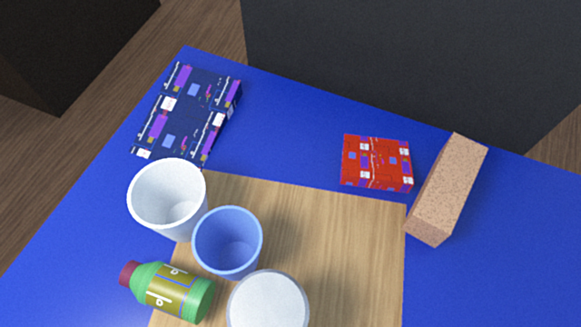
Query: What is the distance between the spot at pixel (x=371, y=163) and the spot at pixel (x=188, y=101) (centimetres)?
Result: 28
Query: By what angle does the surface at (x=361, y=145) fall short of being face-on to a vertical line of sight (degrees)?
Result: 19
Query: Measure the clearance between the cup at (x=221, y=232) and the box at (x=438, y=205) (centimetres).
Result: 18
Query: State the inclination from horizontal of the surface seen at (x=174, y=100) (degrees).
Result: 12
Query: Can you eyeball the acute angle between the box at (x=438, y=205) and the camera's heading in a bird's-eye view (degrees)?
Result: 32
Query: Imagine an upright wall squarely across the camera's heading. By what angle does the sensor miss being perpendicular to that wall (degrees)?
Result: 29
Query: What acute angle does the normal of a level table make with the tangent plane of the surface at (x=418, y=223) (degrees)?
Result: 1
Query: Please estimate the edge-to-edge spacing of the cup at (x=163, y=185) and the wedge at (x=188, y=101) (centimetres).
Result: 4
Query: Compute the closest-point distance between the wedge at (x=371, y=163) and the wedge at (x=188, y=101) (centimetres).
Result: 17
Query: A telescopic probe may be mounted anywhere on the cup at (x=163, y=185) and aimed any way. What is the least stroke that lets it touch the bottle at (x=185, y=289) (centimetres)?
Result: 3
